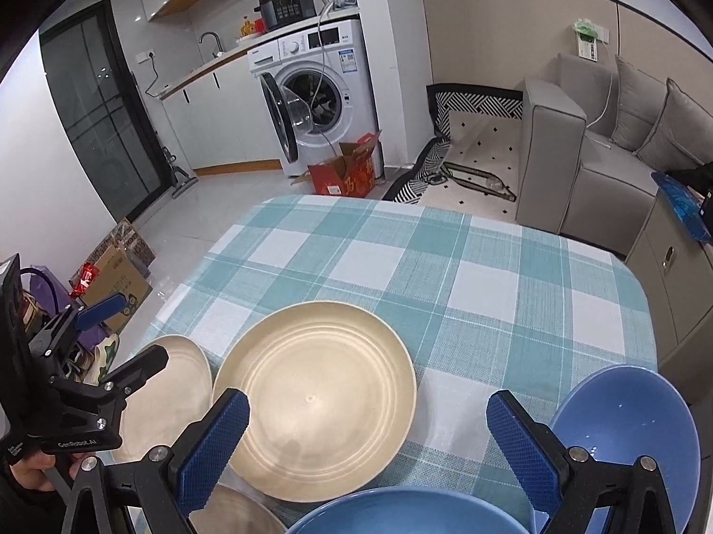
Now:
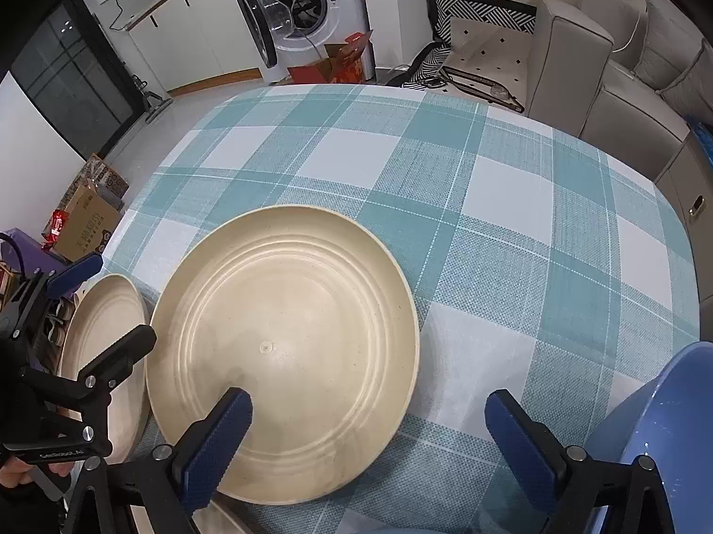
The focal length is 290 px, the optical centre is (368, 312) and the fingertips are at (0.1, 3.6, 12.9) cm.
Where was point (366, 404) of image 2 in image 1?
[380, 436]
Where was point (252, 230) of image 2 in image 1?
[298, 317]
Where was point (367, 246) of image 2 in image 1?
[382, 331]
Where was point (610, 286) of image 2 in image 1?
[564, 345]
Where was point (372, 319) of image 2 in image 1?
[385, 380]
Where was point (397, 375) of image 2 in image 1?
[401, 416]
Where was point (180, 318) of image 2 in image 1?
[240, 377]
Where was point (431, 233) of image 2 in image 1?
[426, 321]
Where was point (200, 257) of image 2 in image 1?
[257, 334]
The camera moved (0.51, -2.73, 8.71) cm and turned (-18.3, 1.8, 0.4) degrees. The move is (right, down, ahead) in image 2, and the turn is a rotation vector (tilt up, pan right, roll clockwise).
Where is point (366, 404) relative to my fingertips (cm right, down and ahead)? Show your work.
In image 1: (380, 436)
Lens distortion: too large to triangulate
Estimated depth ≈ 15.8 cm
Right of the camera ≈ -0.1 cm
Down from the camera ≈ 5.2 cm
Offset = (right, down, depth) - fingertips = (-0.1, 5.2, 15.8) - (0.1, 3.6, 12.9) = (-0.2, 1.6, 2.9) cm
Is that point where the fingertips would close? no
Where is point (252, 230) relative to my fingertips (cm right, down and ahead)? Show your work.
In image 1: (298, 317)
Lens distortion: too large to triangulate
Estimated depth ≈ 20.2 cm
Right of the camera ≈ -8.9 cm
Down from the camera ≈ -6.3 cm
Offset = (right, down, depth) - fingertips = (-8.9, -6.3, 20.2) - (0.1, 3.6, 12.9) = (-9.0, -9.9, 7.3) cm
Is that point where the fingertips would close? no
